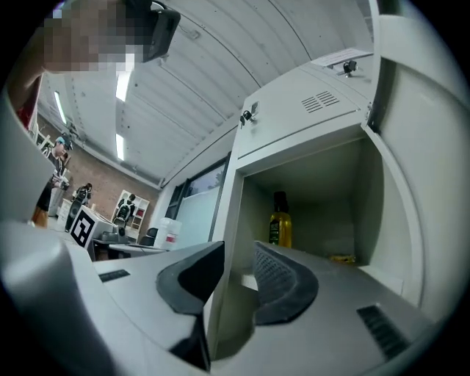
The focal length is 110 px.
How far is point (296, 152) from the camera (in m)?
0.172
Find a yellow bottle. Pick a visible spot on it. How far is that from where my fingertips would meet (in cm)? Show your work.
Where the fingertips would meet: pixel (229, 238), depth ≈ 10.7 cm
Yellow bottle: pixel (279, 219), depth ≈ 25.8 cm
Ahead = object depth − fingertip depth = 25.8 − 10.7 = 15.1 cm
Right of the fingertips ≈ 11.5 cm
Down from the fingertips ≈ 3.0 cm
Straight-line distance = √(ahead² + right² + down²) = √(15.1² + 11.5² + 3.0²) = 19.2 cm
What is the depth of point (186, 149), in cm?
243.6
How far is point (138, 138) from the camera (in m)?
2.144
